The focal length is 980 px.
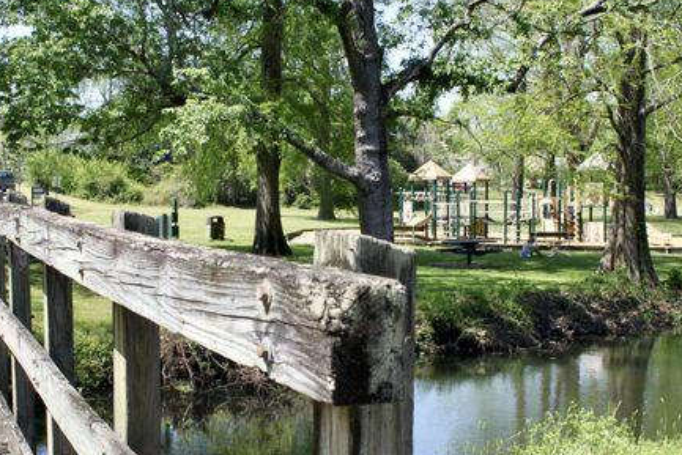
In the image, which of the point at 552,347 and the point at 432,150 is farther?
the point at 432,150

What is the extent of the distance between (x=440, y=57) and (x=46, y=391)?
1611 centimetres

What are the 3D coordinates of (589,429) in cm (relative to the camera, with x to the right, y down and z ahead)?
(241, 195, 947)

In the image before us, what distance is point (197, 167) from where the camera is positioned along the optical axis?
26.9 metres

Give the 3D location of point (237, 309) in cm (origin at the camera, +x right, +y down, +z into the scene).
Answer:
(-21, 17, 201)

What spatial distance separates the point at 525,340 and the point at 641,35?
748cm

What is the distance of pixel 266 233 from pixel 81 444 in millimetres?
22354

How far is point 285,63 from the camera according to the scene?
85.3ft

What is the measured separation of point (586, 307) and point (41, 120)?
11.6m

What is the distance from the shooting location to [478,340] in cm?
1757

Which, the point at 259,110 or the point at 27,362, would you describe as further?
the point at 259,110

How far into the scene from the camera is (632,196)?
23273mm

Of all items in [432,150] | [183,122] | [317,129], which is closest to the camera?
[183,122]

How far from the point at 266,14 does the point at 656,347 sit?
35.9 ft

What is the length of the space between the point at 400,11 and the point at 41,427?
1137cm

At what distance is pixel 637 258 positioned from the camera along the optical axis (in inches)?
887

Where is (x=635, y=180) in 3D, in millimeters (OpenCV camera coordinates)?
(7073, -1135, 23475)

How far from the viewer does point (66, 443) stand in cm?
414

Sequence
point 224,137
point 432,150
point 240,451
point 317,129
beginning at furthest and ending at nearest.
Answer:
1. point 432,150
2. point 317,129
3. point 224,137
4. point 240,451

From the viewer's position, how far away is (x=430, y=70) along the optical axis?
62.6 ft

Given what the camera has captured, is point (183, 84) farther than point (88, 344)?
Yes

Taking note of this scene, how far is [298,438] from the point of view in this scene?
488 inches

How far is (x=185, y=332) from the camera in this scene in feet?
7.62
